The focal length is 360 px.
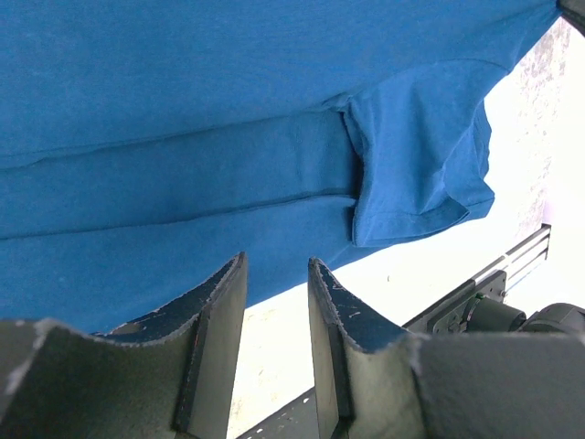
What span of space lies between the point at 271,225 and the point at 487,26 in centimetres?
25.5

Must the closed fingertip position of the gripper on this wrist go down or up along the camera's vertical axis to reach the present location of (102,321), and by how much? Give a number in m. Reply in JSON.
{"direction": "down", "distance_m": 0.039}

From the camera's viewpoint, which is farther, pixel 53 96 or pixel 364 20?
pixel 364 20

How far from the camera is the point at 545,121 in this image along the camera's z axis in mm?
541

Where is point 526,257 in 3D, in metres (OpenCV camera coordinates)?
(0.409, 0.062, 0.617)

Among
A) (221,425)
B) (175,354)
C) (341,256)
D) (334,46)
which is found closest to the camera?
(175,354)

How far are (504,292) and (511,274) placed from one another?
3.7 cm

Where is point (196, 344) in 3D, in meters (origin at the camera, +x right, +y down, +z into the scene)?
(-0.020, 0.026, 0.076)

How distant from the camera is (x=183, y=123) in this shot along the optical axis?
20.6 cm

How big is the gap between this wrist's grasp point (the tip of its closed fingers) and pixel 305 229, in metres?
0.131

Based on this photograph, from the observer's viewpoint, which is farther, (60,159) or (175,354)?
(60,159)

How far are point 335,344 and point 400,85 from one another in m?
0.280

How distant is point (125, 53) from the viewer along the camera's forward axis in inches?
7.23

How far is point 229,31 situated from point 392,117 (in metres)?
0.151

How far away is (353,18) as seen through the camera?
25.6 cm

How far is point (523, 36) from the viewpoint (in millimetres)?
318

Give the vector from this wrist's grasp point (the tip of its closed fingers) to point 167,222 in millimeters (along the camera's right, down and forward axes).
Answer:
(-69, -17, 67)

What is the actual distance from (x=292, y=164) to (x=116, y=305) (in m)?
0.149

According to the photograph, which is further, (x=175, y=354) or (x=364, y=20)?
(x=364, y=20)

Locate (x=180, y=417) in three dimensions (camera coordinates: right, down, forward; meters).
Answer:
(-0.022, 0.039, 0.071)

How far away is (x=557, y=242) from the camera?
26.13 inches

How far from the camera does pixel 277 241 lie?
26.5cm

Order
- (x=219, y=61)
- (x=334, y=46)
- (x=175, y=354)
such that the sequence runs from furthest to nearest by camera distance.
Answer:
(x=334, y=46) > (x=219, y=61) > (x=175, y=354)

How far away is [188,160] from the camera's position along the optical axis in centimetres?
21.7

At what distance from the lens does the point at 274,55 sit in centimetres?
22.9

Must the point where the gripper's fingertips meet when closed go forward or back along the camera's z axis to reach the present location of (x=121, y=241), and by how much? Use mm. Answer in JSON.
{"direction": "forward", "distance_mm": 50}

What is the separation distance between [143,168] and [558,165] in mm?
692
